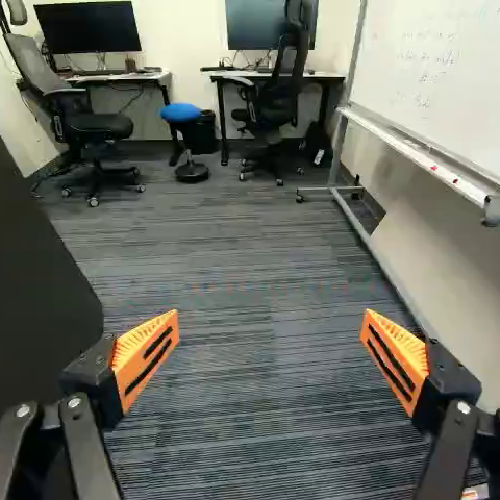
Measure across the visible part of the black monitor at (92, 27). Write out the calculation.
True size ≈ 80.6 cm
Endpoints: (41, 29), (135, 26)
Size in pixels = √((135 − 41)² + (29 − 26)²) = 94 px
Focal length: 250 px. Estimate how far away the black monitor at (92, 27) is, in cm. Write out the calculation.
Depth = focal length × true size / size in pixels = 250 × 80.6 / 94 = 214.4 cm
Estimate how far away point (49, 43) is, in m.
2.129
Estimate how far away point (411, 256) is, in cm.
125.7
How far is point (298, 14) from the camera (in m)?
1.687
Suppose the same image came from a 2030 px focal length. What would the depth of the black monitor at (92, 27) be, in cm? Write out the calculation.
Depth = focal length × true size / size in pixels = 2030 × 80.6 / 94 = 1740.6 cm
